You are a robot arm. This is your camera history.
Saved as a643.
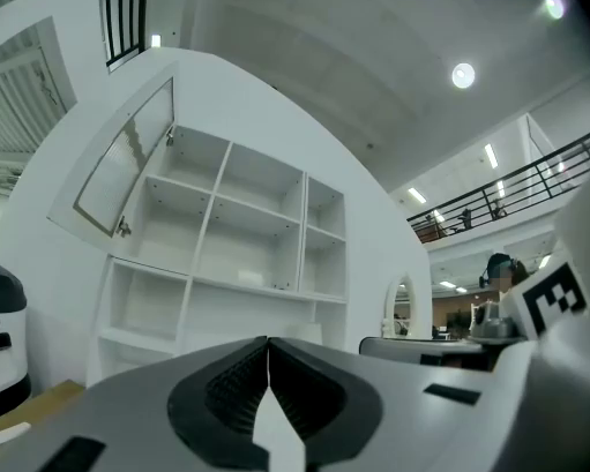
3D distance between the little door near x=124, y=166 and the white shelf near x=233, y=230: 0.58 m
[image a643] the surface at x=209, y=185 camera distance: 0.87 m
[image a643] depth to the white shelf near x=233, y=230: 0.87 m
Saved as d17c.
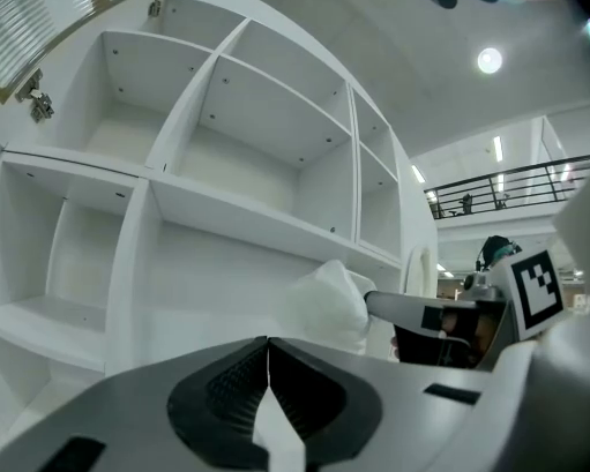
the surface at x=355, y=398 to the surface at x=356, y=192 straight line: 0.44 m
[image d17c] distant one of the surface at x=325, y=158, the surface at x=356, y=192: the surface at x=325, y=158
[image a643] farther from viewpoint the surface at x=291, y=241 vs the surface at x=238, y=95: the surface at x=238, y=95
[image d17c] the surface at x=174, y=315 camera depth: 0.35 m
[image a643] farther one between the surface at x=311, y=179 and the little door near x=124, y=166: the surface at x=311, y=179
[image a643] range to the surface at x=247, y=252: 0.87 m
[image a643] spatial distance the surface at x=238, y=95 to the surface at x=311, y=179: 1.15 m
